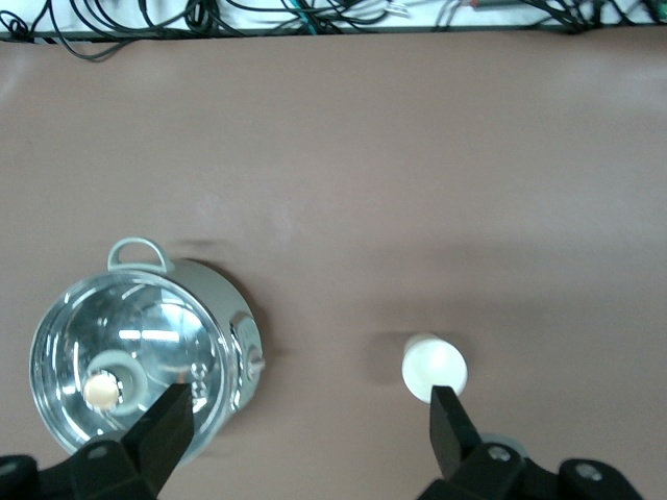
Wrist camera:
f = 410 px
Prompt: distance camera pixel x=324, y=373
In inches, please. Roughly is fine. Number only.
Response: 23

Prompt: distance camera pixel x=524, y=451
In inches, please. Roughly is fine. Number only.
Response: 23

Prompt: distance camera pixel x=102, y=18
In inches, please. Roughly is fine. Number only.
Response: 23

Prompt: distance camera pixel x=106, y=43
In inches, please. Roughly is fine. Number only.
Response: 23

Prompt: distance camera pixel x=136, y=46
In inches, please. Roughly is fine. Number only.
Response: 23

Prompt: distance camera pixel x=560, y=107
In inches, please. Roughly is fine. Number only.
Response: 22

